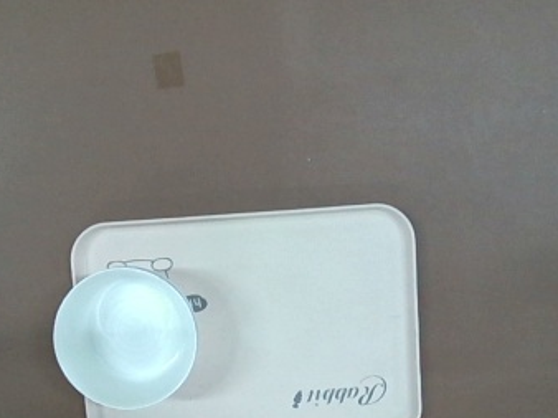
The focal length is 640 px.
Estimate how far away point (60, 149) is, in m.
0.568
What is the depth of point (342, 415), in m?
0.591
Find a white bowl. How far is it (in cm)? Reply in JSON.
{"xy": [126, 327], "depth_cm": 56.9}
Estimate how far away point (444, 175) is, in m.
0.565
